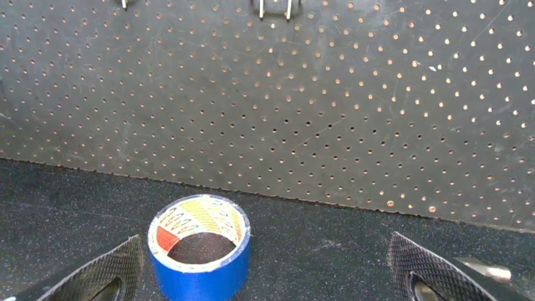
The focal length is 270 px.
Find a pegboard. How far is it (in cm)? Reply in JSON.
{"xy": [354, 104], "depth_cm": 30.4}
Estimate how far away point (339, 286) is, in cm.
25.7
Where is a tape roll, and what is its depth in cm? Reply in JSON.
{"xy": [201, 225], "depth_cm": 30.2}
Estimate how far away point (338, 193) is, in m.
0.348
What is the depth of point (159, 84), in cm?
33.0
